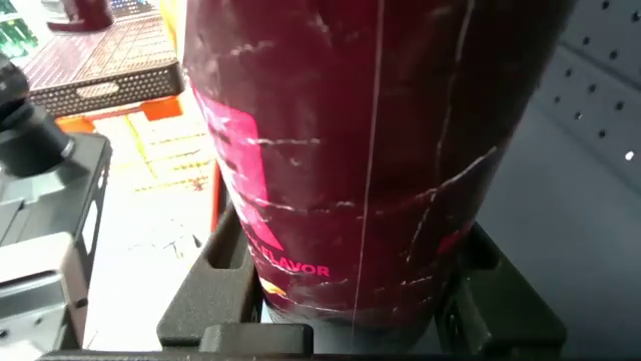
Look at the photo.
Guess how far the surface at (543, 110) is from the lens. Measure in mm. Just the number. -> 308
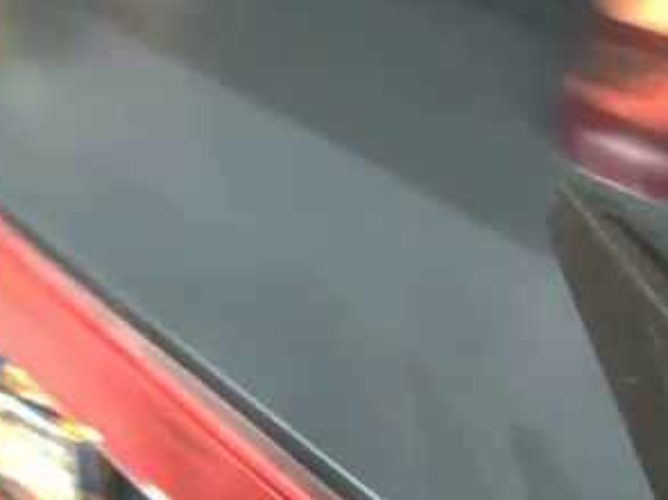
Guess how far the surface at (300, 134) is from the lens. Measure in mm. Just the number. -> 350
